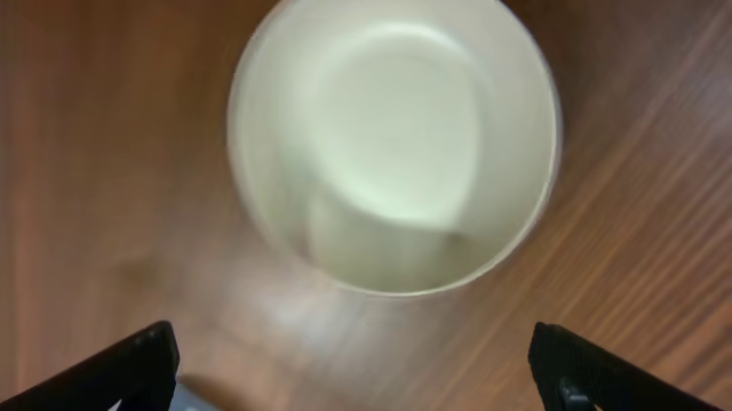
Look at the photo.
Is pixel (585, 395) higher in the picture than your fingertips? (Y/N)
N

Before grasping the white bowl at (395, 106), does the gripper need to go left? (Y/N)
N

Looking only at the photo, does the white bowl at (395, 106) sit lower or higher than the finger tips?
higher

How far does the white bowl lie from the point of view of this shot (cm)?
~25.6 cm

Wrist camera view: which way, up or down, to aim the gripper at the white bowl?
up

